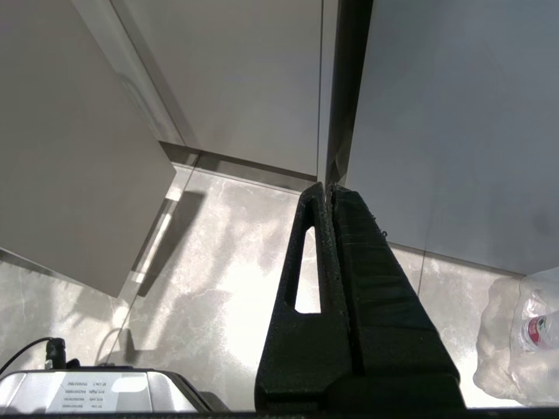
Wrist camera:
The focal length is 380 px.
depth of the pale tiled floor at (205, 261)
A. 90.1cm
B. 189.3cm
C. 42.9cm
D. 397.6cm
A.
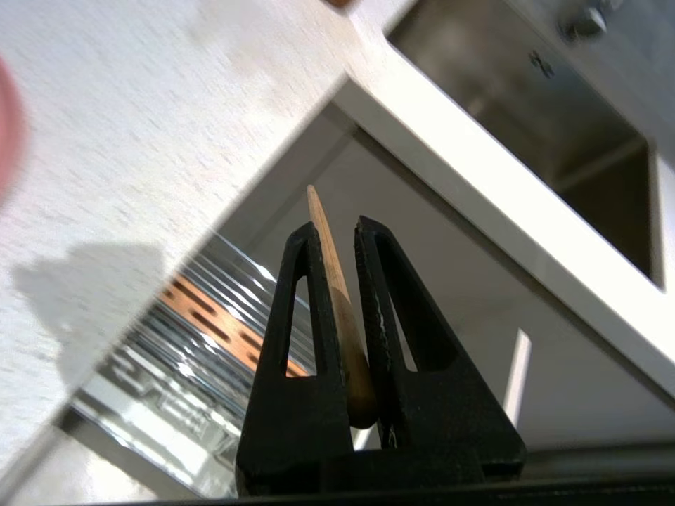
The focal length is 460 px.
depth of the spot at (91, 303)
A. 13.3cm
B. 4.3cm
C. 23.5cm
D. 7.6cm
C.
